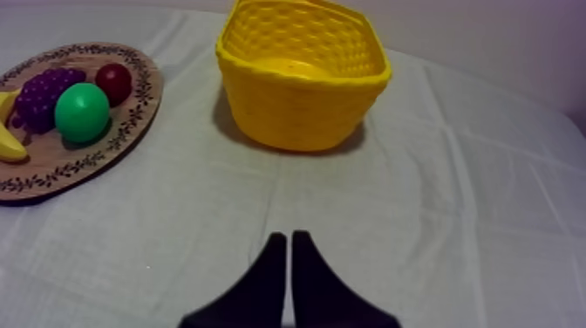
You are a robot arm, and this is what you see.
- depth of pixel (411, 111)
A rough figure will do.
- 19 inches.
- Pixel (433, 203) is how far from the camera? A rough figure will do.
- 14 inches.
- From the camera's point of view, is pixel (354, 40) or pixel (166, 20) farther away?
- Pixel (166, 20).
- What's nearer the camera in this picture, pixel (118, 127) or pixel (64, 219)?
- Pixel (64, 219).
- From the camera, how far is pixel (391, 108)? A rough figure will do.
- 18 inches.
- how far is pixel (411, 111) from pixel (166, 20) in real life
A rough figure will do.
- 18 inches.
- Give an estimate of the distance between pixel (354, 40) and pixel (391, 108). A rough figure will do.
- 4 inches.
